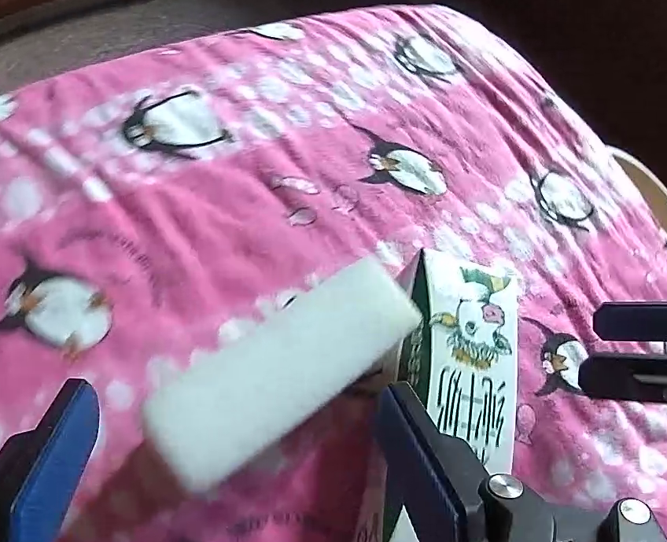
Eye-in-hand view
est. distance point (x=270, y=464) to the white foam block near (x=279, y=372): 61 millimeters
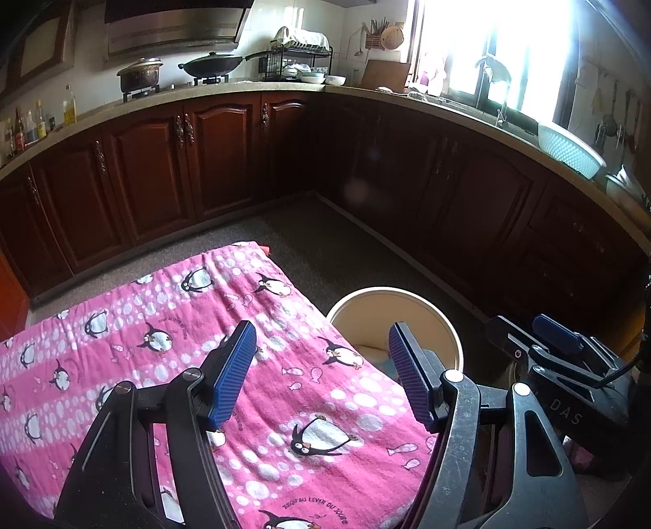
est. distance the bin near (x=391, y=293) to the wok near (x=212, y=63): 1371 millimeters
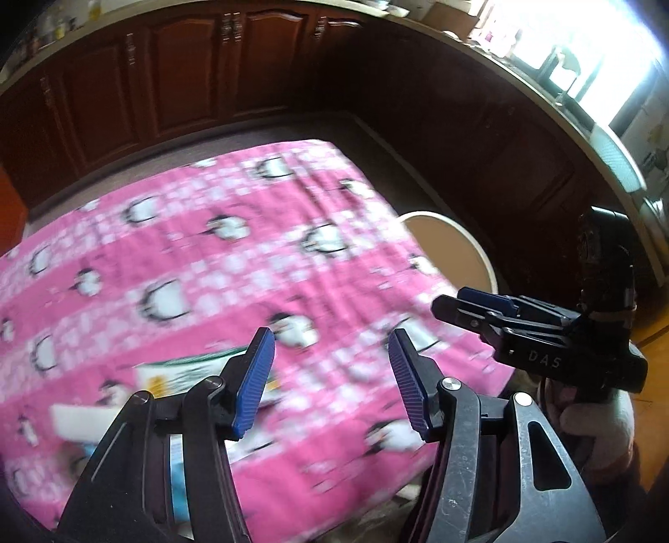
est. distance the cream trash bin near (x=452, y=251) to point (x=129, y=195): 620 millimeters
